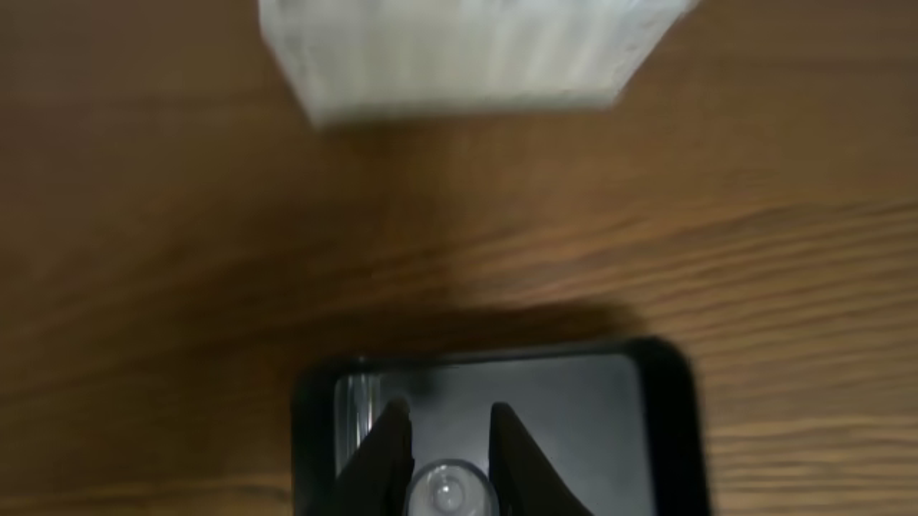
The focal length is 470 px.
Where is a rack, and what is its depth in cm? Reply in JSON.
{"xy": [459, 58], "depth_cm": 23.5}
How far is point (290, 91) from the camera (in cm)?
27.6
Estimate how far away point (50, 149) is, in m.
0.26
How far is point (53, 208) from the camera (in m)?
0.26
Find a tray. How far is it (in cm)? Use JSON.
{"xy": [672, 430], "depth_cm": 22.7}
